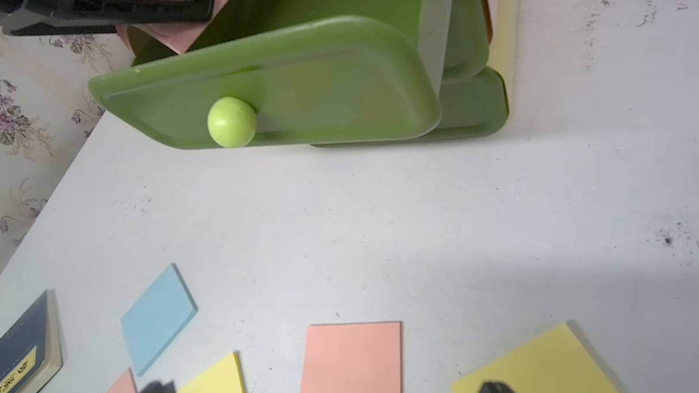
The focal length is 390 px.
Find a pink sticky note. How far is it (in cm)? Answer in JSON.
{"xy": [354, 353], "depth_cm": 28.4}
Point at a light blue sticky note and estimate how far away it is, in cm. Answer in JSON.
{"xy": [164, 309], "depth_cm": 39.6}
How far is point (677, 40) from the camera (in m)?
0.292
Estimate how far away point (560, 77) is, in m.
0.323
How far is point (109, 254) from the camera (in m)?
0.505
